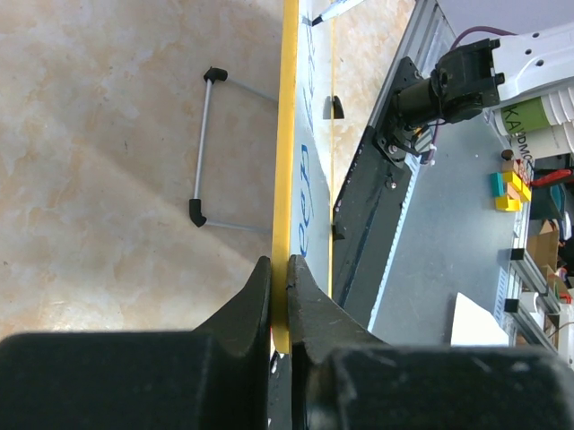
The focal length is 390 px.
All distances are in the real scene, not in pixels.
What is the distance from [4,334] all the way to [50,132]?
14.1 centimetres

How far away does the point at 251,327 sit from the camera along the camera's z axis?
82 mm

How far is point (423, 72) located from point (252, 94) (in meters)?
0.411

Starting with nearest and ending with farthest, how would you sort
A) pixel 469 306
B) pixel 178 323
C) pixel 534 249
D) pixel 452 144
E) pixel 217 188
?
pixel 178 323 < pixel 217 188 < pixel 469 306 < pixel 452 144 < pixel 534 249

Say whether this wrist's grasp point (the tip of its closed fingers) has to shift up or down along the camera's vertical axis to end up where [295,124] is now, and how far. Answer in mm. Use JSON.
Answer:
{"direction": "up", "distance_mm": 55}

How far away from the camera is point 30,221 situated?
26.1 cm

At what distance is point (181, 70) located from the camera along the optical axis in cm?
35.5

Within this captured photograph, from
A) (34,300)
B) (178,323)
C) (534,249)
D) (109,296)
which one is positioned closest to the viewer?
(34,300)

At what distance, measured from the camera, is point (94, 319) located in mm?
281

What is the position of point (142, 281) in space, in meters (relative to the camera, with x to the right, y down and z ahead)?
(-0.116, 0.053, 0.307)

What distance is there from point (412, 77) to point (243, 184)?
1.339 feet

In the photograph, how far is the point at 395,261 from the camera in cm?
54.9

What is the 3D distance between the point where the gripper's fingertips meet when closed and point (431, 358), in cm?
11.7

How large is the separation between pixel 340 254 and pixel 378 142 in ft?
0.593

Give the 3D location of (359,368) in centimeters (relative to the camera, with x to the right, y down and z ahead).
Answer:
(0.6, 1.3, 3.3)

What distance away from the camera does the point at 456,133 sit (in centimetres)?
74.5

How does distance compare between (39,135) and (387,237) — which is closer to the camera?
(39,135)

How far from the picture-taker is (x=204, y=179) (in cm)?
35.7

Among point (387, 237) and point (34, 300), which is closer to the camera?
point (34, 300)

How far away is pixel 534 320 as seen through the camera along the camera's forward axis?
32.06 inches

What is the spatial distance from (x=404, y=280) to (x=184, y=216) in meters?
0.349

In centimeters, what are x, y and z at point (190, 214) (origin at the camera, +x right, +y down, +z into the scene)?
(-8.5, 0.0, 34.0)

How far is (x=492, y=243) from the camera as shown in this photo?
0.792 metres

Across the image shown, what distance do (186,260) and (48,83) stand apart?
17.0cm

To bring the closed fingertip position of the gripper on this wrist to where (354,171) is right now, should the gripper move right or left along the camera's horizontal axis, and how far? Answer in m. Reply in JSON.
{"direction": "right", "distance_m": 0.091}

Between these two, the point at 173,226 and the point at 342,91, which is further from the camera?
the point at 342,91

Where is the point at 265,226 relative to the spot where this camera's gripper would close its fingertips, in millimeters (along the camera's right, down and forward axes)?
(-21, -8, 249)
